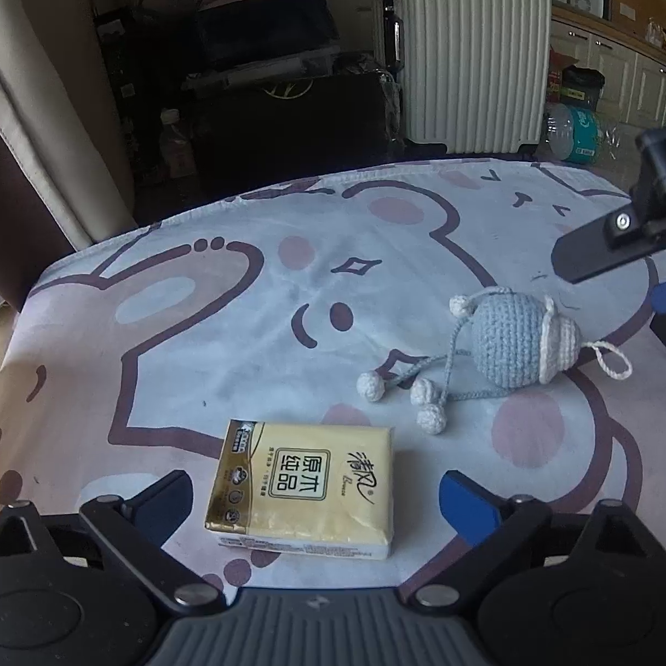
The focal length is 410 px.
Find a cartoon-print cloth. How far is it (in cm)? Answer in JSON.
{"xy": [252, 305], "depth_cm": 26.9}
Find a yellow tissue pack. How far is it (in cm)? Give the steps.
Position in the image: (291, 488)
Edge pixels: (214, 483), (391, 494)
Apparent span = sqrt((391 - 214)^2 + (494 - 483)^2) = 177 px
Actual span: about 7.2 cm
Distance from the camera = focal length * actual span / apparent span = 410 * 7.2 / 177 = 16.7 cm
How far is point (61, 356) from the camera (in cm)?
26.3
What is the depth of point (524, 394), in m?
0.20
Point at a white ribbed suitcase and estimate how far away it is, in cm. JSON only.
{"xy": [474, 70], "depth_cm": 59.0}
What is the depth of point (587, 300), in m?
0.25
